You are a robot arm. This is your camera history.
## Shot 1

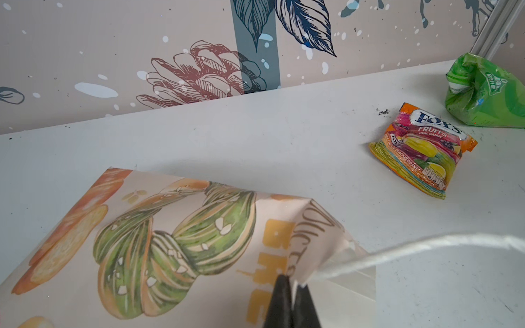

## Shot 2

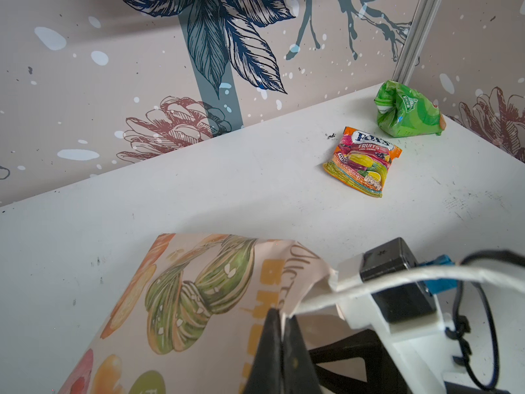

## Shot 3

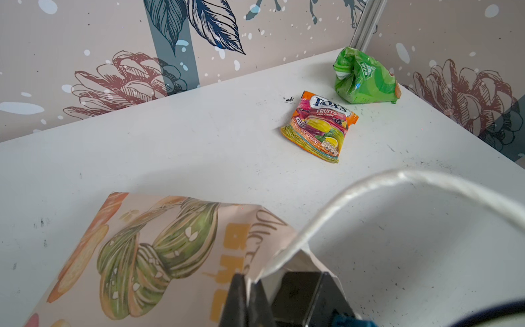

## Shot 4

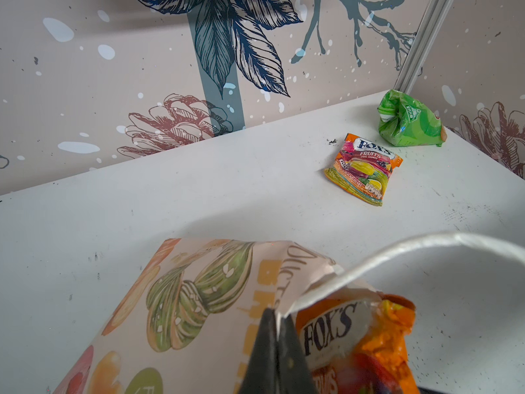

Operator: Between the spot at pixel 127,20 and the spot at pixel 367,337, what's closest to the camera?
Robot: Pretty sure it's the spot at pixel 367,337.
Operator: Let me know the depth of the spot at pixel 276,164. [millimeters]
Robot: Around 516 millimeters.
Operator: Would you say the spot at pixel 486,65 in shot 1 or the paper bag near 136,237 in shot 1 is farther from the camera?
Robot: Probably the spot at pixel 486,65 in shot 1.
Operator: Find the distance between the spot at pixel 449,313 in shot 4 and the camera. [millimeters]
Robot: I'd say 323 millimeters.
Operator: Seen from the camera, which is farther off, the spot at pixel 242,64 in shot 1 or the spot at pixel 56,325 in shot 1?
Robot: The spot at pixel 242,64 in shot 1 is more distant.
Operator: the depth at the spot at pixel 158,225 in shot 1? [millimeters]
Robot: Looks like 161 millimeters.
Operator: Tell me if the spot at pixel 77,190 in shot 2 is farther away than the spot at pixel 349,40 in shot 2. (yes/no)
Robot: no
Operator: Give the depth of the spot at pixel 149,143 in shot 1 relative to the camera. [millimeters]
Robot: I'd estimate 459 millimeters.
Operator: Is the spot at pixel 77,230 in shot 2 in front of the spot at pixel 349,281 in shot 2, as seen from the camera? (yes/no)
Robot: no
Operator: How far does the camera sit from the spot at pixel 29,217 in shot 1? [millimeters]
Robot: About 380 millimeters from the camera.
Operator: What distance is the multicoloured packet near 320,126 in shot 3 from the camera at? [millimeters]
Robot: Looks like 479 millimeters.
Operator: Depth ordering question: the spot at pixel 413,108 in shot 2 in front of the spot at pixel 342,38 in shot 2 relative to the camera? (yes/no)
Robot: yes
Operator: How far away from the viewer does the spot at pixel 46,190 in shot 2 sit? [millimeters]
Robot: I'd estimate 521 millimeters.
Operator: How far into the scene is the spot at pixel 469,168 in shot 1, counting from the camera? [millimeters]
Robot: It's roughly 363 millimeters from the lens.
